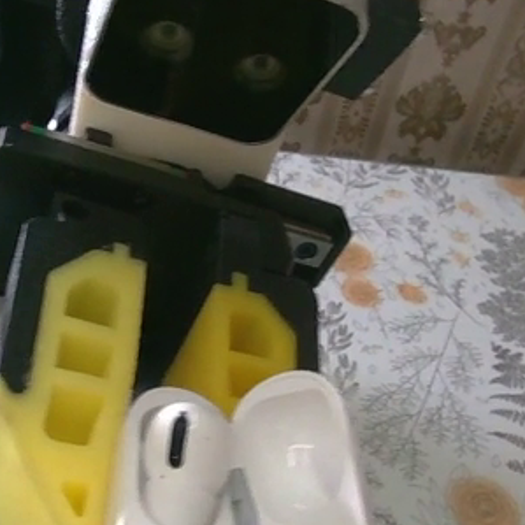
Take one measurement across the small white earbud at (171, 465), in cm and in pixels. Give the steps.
Actual size ≈ 1.4 cm
Edges: (140, 461), (227, 474)
Size in pixels = √((227 - 140)² + (474 - 461)²) = 88 px
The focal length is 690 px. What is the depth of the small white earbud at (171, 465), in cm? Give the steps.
Depth = focal length · actual size / size in pixels = 690 · 1.4 / 88 = 11.0 cm
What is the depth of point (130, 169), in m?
0.155
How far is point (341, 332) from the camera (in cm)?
46.4
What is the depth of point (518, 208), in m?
0.594
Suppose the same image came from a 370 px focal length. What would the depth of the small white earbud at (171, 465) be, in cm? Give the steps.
Depth = focal length · actual size / size in pixels = 370 · 1.4 / 88 = 5.9 cm
